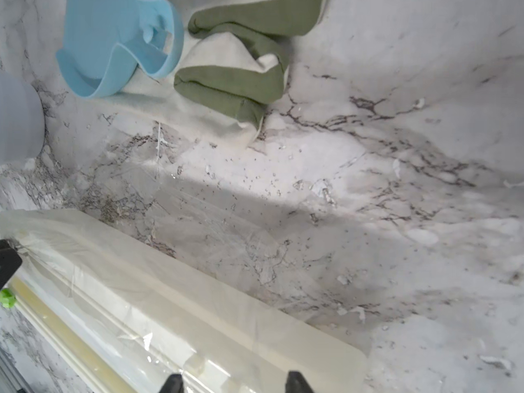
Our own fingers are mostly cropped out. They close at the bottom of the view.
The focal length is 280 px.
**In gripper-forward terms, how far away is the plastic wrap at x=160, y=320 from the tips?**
57 millimeters

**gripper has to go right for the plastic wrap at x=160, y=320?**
no

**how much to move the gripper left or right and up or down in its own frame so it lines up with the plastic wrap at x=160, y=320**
left 38 millimeters / down 23 millimeters

